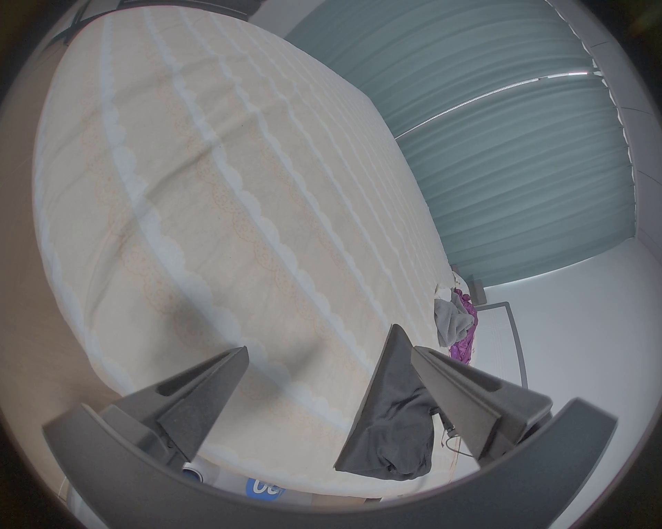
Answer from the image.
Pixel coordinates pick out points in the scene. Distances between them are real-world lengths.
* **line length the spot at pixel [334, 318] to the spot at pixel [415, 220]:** 0.579 meters
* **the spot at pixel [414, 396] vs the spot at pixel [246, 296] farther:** the spot at pixel [414, 396]
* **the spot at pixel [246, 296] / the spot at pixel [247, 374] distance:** 0.055 meters
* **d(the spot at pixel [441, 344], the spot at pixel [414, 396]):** 0.354 meters
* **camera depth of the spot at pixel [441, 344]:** 0.496 meters
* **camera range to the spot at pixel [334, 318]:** 0.182 meters
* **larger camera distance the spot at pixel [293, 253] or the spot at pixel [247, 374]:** the spot at pixel [293, 253]
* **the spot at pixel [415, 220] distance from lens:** 0.617 meters
